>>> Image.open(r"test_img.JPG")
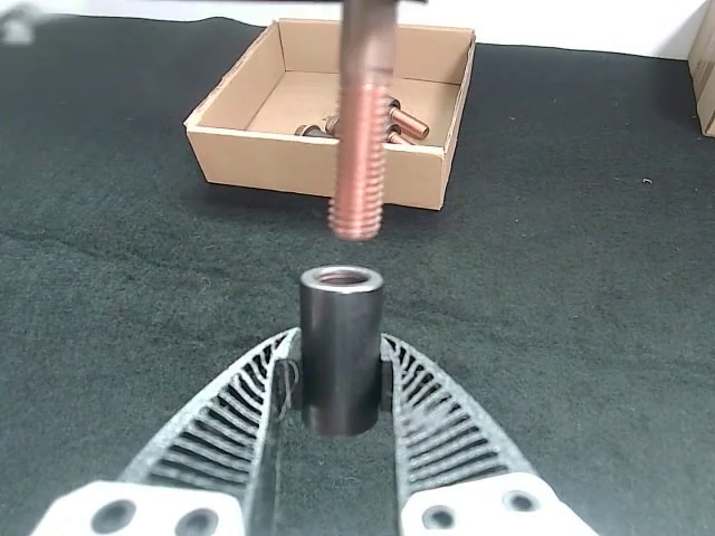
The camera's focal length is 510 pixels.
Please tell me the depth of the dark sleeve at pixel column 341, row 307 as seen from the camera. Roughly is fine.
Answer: Looks like 0.11 meters.
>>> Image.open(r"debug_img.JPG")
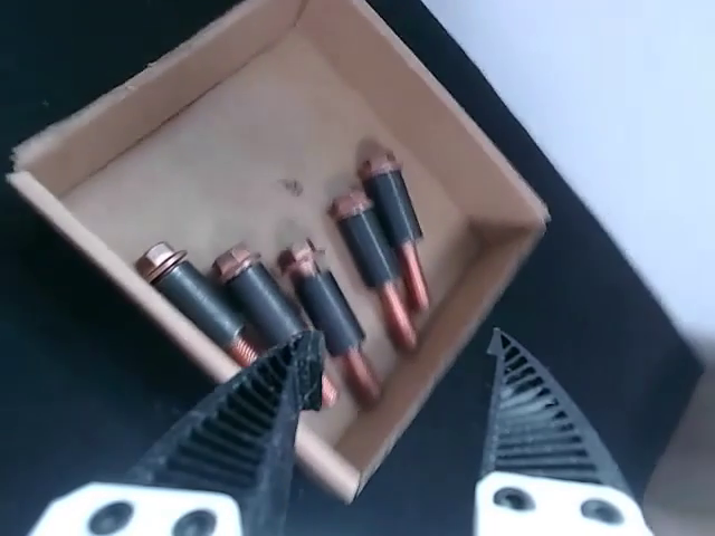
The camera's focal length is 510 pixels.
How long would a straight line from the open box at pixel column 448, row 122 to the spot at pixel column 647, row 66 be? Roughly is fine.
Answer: Straight line: 0.10 meters.
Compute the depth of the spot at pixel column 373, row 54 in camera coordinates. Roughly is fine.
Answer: 0.25 meters, roughly.
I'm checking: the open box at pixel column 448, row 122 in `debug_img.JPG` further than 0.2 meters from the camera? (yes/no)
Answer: yes
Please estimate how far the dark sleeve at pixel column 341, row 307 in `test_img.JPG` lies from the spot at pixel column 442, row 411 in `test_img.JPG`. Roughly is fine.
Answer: Just about 0.03 meters.
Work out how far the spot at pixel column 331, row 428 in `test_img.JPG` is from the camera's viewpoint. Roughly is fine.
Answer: I'd estimate 0.12 meters.
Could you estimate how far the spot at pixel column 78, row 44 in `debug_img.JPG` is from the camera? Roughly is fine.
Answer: Estimated at 0.22 meters.
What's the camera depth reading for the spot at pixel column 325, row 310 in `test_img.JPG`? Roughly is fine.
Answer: Close to 0.11 meters.
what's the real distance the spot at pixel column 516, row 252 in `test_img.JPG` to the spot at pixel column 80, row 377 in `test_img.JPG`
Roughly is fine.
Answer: That's roughly 0.23 meters.
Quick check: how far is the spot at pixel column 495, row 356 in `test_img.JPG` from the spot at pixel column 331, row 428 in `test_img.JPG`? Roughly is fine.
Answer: I'd say 0.14 meters.
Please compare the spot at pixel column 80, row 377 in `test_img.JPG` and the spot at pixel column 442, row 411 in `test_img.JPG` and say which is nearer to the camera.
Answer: That's the spot at pixel column 442, row 411 in `test_img.JPG`.
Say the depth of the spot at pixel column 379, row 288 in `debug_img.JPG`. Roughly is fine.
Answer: About 0.25 meters from the camera.
